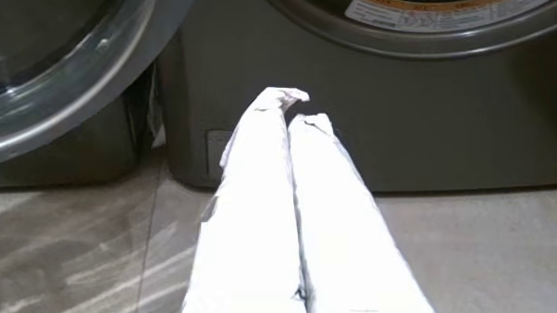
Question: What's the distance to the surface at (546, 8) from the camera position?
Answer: 73.4 cm

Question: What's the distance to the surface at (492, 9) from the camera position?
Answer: 73.6 cm

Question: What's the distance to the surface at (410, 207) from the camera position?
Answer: 94.8 cm

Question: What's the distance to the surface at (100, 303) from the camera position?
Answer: 80.4 cm

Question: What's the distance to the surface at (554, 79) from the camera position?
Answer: 80.1 cm

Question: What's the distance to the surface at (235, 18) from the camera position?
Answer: 69.4 cm

